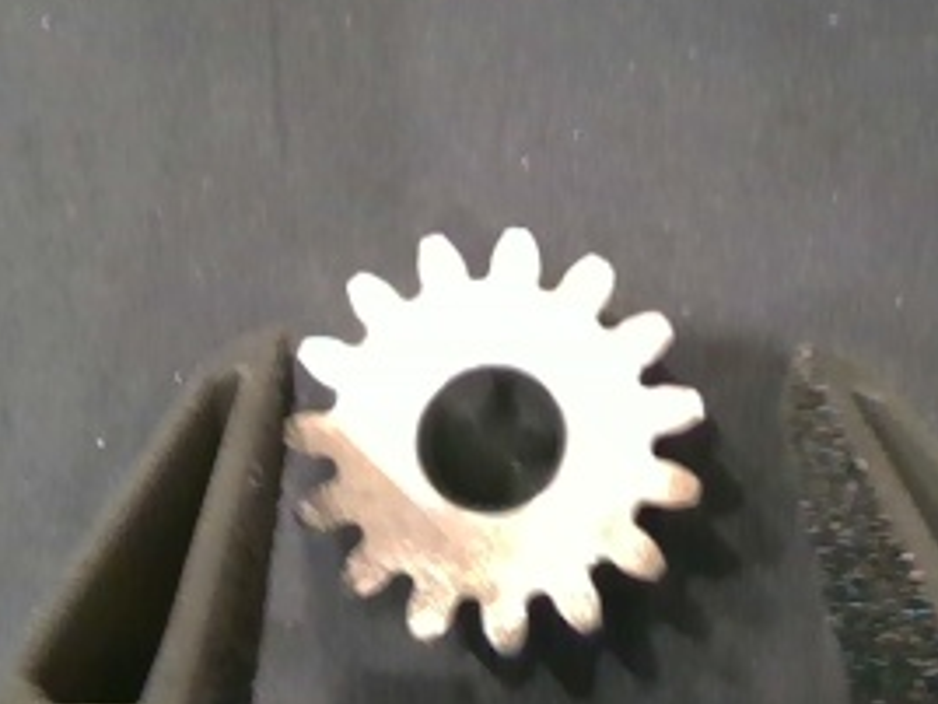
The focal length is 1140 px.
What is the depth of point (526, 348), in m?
0.119
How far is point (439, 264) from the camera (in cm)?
12.0
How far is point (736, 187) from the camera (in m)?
0.137
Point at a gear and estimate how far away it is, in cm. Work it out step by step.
Position in the image: (495, 509)
Edge pixels: (486, 631), (503, 235)
Size in the image = sqrt((503 - 486)^2 + (631 - 235)^2) = 396 px
Physical size: about 4.1 cm
Distance = focal length * physical size / size in the image = 1140 * 4.1 / 396 = 11.8 cm
